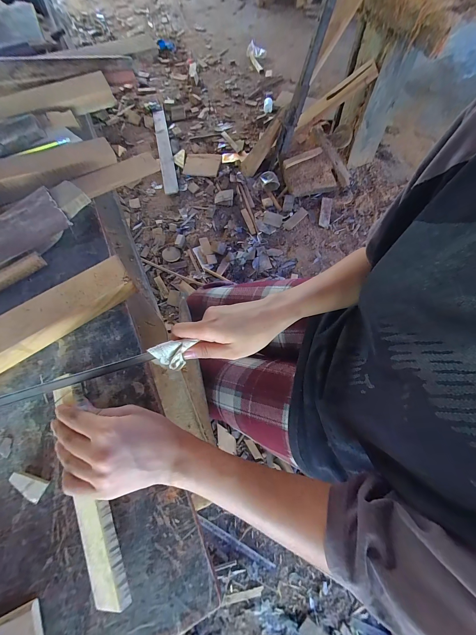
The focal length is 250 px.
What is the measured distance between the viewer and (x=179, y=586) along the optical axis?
246 millimetres

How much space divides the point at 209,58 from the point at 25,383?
2.474 metres

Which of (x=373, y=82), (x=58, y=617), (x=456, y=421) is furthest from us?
(x=373, y=82)

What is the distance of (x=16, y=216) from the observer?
323 mm

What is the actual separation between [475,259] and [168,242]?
121.2 centimetres

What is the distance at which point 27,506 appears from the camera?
25.9 centimetres

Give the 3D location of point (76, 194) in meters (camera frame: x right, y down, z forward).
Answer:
(-0.223, -0.169, 0.345)

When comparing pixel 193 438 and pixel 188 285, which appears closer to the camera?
pixel 193 438

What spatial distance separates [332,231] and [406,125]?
97.3 cm

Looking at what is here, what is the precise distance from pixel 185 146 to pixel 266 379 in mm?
1518

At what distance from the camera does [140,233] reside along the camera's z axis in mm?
1246

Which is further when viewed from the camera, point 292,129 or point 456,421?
point 292,129

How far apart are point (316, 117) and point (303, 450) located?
4.581 feet

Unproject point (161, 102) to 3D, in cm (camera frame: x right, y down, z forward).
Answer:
(-47.9, -134.3, 157.1)

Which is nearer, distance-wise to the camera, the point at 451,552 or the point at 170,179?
the point at 451,552

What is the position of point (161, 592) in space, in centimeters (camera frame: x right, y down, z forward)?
(-7.4, 26.7, 24.4)

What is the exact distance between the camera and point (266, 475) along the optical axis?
268 mm

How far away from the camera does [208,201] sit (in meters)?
1.281

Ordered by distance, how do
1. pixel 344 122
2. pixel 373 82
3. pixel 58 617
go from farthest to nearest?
pixel 344 122 > pixel 373 82 > pixel 58 617

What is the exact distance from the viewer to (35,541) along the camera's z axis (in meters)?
0.250

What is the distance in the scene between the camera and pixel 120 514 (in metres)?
0.263

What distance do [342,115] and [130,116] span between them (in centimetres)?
121.4

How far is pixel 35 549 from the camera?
247 mm
